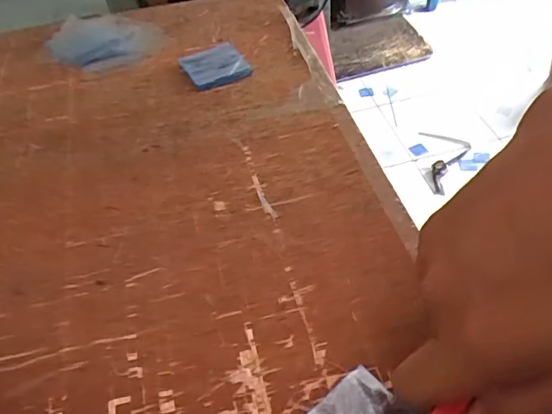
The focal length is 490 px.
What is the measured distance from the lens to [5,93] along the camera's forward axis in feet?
1.322

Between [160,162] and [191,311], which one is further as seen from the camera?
[160,162]

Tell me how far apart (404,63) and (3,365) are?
199.3cm

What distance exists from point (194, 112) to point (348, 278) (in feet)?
0.601

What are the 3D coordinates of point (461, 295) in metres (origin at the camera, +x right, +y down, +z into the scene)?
(0.066, 0.032, 0.172)

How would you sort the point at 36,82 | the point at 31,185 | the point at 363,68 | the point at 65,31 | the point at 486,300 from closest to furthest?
1. the point at 486,300
2. the point at 31,185
3. the point at 36,82
4. the point at 65,31
5. the point at 363,68

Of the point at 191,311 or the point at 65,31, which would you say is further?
the point at 65,31

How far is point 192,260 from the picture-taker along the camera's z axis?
0.922ft

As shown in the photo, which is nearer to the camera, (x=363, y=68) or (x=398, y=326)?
(x=398, y=326)

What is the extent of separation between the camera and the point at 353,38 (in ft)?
6.878

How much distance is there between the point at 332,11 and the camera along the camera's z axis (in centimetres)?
205.7

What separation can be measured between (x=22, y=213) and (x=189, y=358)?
0.154 meters

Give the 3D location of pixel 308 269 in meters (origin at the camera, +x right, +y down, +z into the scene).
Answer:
(0.018, 0.035, 0.273)

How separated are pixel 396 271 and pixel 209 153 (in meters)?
0.151

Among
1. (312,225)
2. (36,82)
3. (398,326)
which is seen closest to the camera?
(398,326)

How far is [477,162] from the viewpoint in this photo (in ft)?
5.150

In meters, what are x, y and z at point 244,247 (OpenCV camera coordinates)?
(-0.018, 0.023, 0.285)

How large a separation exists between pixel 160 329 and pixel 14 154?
0.617 feet

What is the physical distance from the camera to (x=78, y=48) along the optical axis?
1.435ft

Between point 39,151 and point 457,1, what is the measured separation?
2289 millimetres

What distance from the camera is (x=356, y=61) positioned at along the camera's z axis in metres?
2.031

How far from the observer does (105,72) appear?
0.412m

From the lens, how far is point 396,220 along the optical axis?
0.963 ft
